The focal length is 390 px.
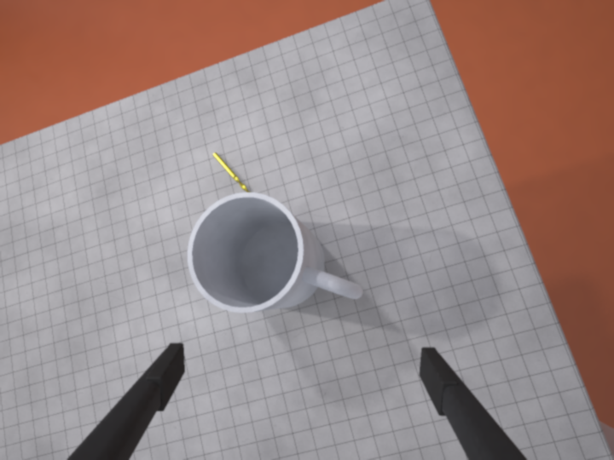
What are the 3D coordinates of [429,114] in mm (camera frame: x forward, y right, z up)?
(326, 102, 96)

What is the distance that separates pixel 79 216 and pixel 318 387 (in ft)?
0.88

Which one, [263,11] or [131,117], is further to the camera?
[263,11]

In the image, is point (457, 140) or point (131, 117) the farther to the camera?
point (131, 117)

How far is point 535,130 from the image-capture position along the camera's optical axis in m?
0.89

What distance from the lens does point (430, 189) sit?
0.32 metres

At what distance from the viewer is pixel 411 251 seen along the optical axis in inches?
12.22

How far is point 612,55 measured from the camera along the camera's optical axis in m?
0.89

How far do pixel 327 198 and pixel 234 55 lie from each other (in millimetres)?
891

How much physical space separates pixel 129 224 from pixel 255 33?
88.6 centimetres

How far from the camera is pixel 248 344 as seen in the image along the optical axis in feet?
1.05

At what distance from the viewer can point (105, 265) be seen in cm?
35.6

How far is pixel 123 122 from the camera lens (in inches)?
14.89

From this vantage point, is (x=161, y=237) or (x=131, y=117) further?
(x=131, y=117)

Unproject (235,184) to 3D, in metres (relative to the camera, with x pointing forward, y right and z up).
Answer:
(0.347, -0.063, 0.040)

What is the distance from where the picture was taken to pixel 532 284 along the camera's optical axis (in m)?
0.29

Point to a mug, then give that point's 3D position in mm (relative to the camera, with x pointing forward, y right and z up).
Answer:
[257,256], at (328, -41, -23)

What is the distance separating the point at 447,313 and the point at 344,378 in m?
0.09
